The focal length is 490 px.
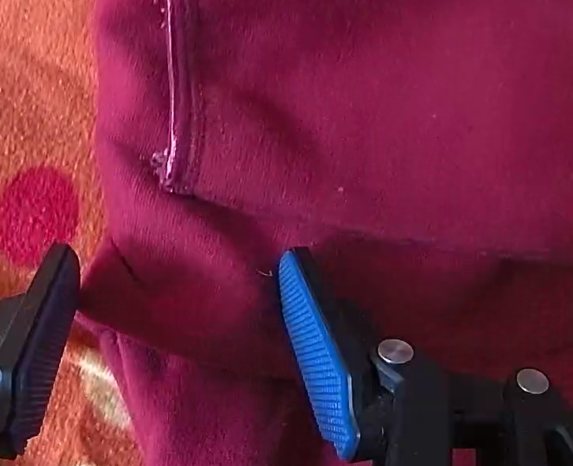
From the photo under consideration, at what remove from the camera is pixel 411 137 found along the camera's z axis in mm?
138

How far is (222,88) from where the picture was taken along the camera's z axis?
0.126m

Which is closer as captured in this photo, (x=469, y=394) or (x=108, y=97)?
(x=469, y=394)

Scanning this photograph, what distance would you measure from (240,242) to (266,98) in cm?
4.0

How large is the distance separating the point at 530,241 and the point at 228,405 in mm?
104

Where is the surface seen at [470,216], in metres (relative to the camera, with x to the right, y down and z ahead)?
(0.056, -0.003, 0.140)

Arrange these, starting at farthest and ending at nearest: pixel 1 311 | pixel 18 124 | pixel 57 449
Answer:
pixel 18 124, pixel 57 449, pixel 1 311

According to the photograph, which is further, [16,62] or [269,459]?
[16,62]

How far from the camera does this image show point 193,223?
0.412 feet

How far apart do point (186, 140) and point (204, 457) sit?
3.27 inches

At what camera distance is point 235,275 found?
0.408 feet

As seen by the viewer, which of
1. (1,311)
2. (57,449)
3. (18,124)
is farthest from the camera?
(18,124)

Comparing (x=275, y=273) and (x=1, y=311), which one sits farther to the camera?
(x=275, y=273)

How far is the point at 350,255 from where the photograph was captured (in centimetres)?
13.8

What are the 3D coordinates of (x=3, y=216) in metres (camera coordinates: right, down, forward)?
(-0.086, -0.003, 0.131)

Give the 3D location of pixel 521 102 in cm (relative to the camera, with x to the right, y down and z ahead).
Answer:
(8.1, -3.9, 14.7)

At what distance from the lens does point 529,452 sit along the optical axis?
2.62 inches

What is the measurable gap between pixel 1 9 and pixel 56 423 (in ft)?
0.469

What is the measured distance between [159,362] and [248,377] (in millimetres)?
23

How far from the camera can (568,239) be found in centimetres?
14.8

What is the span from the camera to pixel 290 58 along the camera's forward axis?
0.131 meters

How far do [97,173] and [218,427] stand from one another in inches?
3.39

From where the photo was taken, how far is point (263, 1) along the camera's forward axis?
0.125 meters
